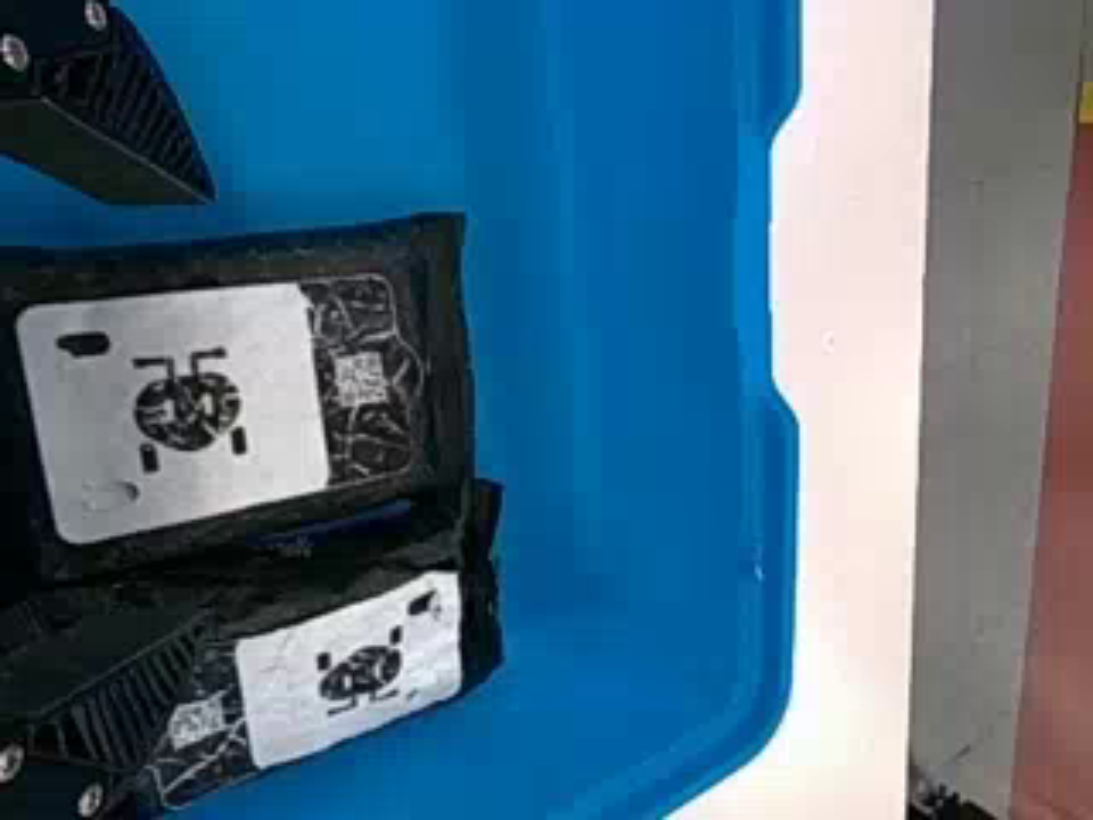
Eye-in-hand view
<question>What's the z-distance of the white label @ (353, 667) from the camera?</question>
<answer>approx. 21.0cm</answer>
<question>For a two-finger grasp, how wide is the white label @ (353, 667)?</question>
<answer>approx. 6.5cm</answer>
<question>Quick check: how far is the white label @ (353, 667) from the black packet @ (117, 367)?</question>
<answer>approx. 10.4cm</answer>
